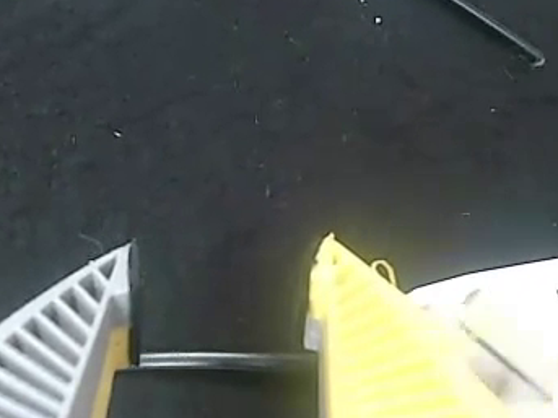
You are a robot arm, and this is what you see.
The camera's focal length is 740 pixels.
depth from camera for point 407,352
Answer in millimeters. 98 millimeters
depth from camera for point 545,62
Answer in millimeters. 240 millimeters
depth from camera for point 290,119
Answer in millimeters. 213 millimeters
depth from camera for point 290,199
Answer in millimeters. 203 millimeters
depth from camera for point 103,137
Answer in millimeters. 199 millimeters
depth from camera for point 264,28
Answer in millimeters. 224 millimeters
